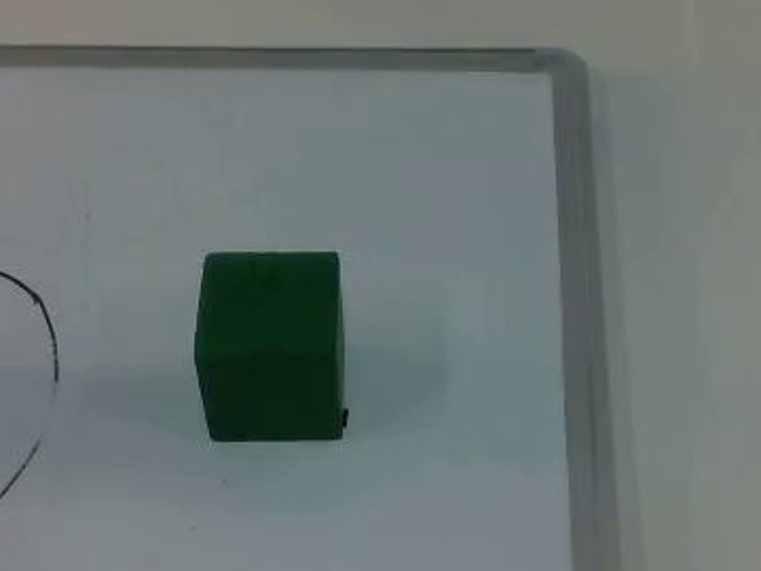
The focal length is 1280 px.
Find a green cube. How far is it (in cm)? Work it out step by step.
Location: (269, 307)
Edges: (269, 252), (269, 438)
Apparent span = 438 − 252 = 186 px
Physical span ≈ 6.7 cm
Depth = focal length × physical span ÷ apparent span = 1280 × 6.7 ÷ 186 = 46.1 cm
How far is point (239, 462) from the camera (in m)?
0.465
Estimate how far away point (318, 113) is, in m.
0.586
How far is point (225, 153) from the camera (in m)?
0.572
